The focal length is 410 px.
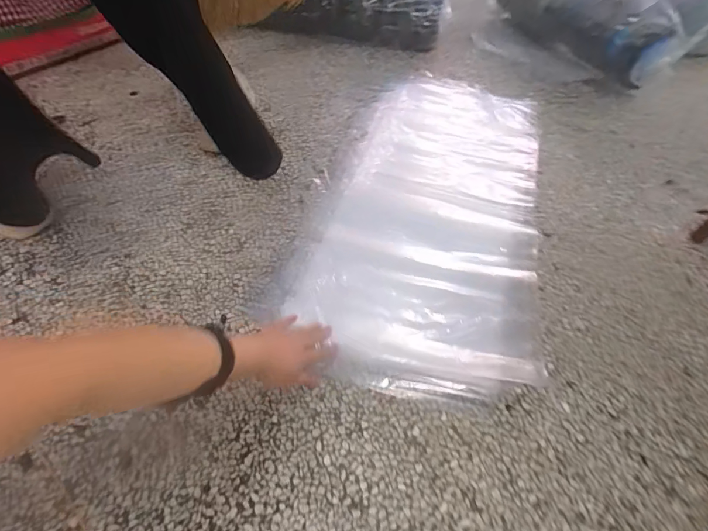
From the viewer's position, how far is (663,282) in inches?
29.05

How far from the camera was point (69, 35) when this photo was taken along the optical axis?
1.07 meters

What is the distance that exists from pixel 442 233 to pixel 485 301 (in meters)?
0.16

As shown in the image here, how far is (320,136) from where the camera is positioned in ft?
3.12

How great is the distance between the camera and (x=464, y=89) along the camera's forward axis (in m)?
1.09

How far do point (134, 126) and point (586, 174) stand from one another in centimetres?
103.0

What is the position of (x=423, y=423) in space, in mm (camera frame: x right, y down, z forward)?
(96, 220, 567)

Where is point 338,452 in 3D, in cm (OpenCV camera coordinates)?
(-2.1, 24.9, 54.2)

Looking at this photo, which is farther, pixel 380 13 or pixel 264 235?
pixel 380 13

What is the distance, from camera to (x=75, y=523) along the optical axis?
480mm

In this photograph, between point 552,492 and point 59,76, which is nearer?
point 552,492

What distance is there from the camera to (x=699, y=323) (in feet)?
2.25

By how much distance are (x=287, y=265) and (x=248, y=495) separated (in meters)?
0.36

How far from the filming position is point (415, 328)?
0.66 m

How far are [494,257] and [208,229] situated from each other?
0.53m

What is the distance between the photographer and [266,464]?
0.53m

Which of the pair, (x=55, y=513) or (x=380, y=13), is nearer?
(x=55, y=513)

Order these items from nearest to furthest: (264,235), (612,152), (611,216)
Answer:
(264,235) < (611,216) < (612,152)

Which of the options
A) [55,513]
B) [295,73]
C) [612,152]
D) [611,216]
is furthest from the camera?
[295,73]

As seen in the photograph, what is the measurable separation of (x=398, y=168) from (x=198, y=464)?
2.157ft

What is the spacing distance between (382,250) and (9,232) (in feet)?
2.18

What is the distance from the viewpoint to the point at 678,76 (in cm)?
117.7

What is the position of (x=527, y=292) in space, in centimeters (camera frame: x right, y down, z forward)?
(30.1, 4.7, 70.8)
